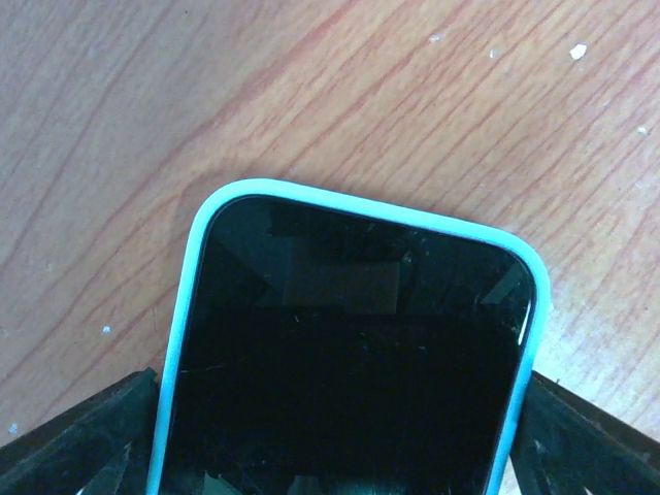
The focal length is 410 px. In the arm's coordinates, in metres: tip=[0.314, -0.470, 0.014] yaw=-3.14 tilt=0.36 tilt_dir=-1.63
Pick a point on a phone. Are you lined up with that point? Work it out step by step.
Phone: at (356, 335)
Where the gripper would land: (332, 396)
Error right in the image ≈ 0.005 m
Error up in the image ≈ 0.016 m
Image right, in the arm's axes = (cos(yaw), sin(yaw)) = (cos(-3.14), sin(-3.14)) = (-1.000, -0.002)
Image up, in the arm's axes = (-sin(yaw), cos(yaw)) = (0.002, -1.000)
Move = error right * image right + error up * image up = 0.005 * (-1.000, -0.002) + 0.016 * (0.002, -1.000) = (-0.005, -0.016) m
Target = tip + move = (0.314, -0.470) + (-0.005, -0.016) = (0.309, -0.486) m
Length of the move = sqrt((-0.005)^2 + (-0.016)^2) = 0.017 m
Lined up (within 0.02 m)? 0.017 < 0.02, so yes
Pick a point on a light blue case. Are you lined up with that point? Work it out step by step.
Light blue case: at (307, 195)
Where the gripper would land: (332, 396)
Error right in the image ≈ -0.005 m
Error up in the image ≈ 0.047 m
Image right, in the arm's axes = (cos(yaw), sin(yaw)) = (cos(-3.14), sin(-3.14)) = (-1.000, -0.002)
Image up, in the arm's axes = (-sin(yaw), cos(yaw)) = (0.002, -1.000)
Move = error right * image right + error up * image up = -0.005 * (-1.000, -0.002) + 0.047 * (0.002, -1.000) = (0.005, -0.047) m
Target = tip + move = (0.314, -0.470) + (0.005, -0.047) = (0.319, -0.517) m
Length of the move = sqrt(0.005^2 + (-0.047)^2) = 0.047 m
Lined up (within 0.02 m)? 0.047 >= 0.02, so no
